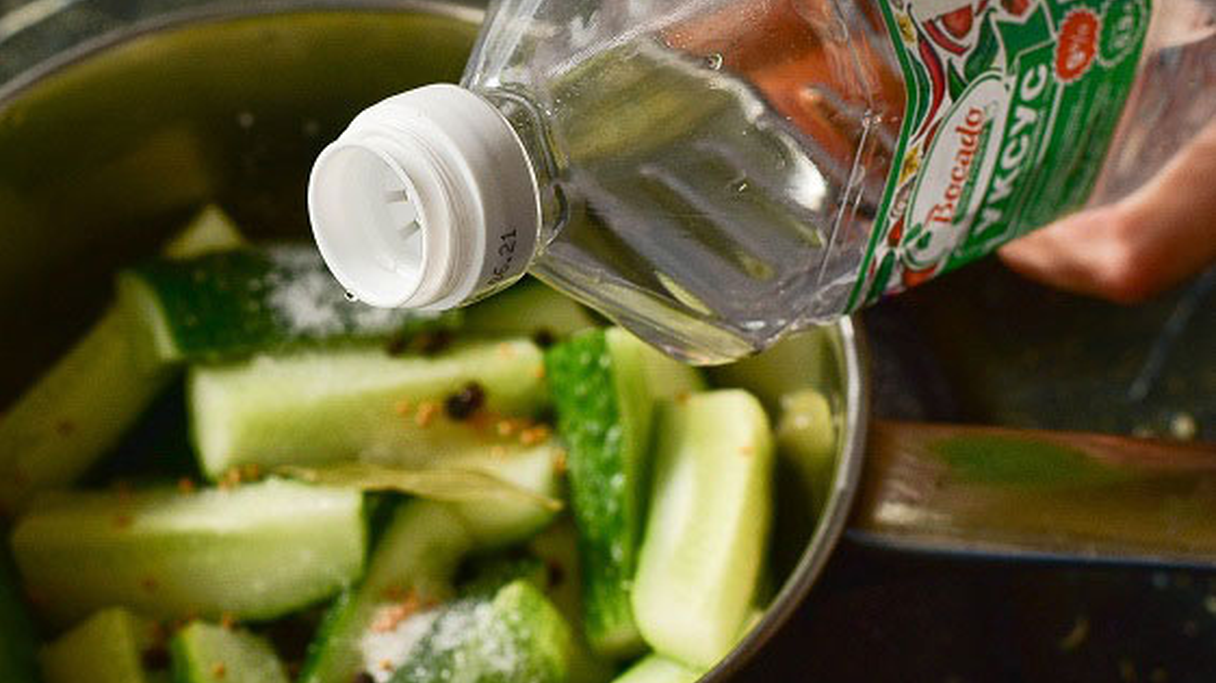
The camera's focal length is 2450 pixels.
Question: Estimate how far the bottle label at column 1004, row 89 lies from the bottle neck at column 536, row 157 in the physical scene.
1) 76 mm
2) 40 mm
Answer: 1

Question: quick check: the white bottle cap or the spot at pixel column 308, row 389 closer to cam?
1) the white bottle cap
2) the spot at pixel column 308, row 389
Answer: 1

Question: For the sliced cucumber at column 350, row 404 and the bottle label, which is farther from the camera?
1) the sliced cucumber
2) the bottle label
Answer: 1

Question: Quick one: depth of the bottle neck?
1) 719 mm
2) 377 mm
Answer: 2

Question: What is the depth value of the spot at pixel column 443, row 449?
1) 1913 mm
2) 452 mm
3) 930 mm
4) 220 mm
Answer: 2

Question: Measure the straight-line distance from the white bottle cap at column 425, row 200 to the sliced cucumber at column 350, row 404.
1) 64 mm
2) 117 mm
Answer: 2

